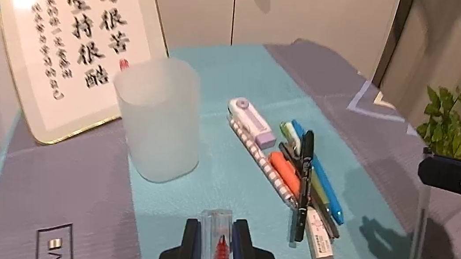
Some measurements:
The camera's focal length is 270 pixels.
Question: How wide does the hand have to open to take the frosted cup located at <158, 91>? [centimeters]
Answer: Approximately 6.4 cm.

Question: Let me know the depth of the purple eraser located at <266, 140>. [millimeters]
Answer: It's 291 mm away.

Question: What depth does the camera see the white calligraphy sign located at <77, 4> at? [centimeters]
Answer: Maybe 24.2 cm.

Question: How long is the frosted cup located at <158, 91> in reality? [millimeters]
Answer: Roughly 112 mm.

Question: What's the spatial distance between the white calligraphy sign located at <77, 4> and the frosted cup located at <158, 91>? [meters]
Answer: I get 0.177 m.

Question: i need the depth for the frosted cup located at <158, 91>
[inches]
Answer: Approximately 7.9 in.

